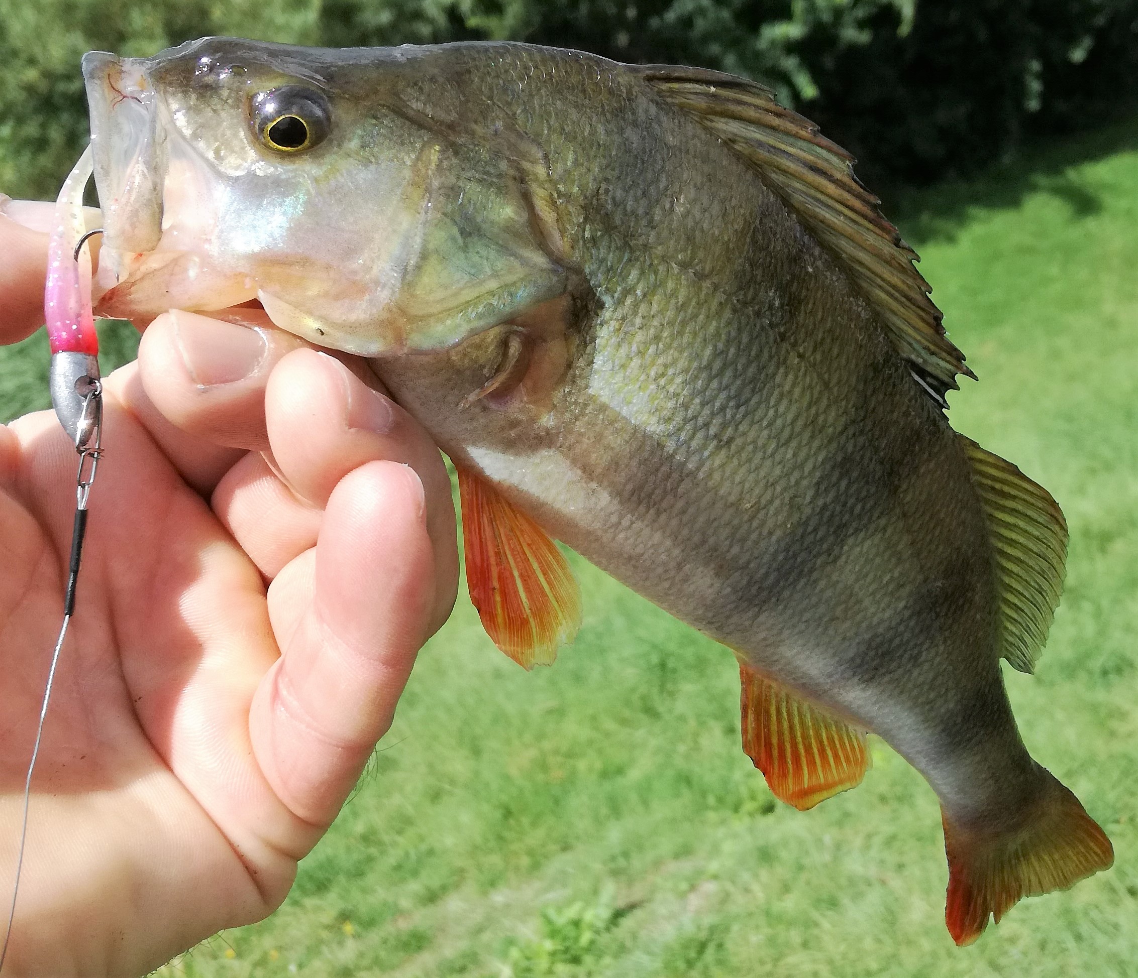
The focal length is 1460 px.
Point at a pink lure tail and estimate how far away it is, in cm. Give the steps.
Location: (71, 269)
Edges: (69, 352), (89, 147)
Size in pixels = √((89 - 69)² + (352 - 147)²) = 206 px
Actual size ≈ 3.1 cm
Distance from the camera = focal length × actual size / size in pixels = 1460 × 3.1 / 206 = 22.0 cm
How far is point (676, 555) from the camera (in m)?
0.252
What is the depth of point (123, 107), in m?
0.215
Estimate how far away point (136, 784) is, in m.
0.252
